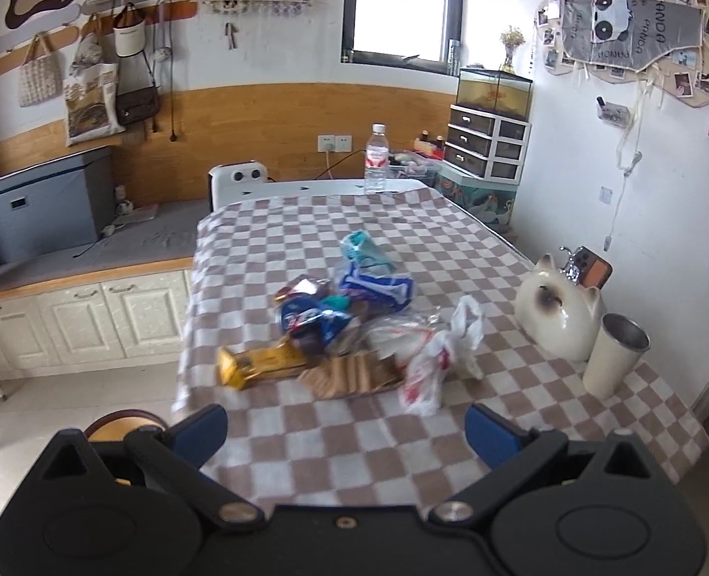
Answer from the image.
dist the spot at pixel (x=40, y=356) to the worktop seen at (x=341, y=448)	1.62m
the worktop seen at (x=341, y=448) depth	0.35m
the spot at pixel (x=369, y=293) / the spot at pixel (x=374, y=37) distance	1.63m
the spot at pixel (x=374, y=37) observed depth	1.55m
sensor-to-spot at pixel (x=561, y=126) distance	1.17m
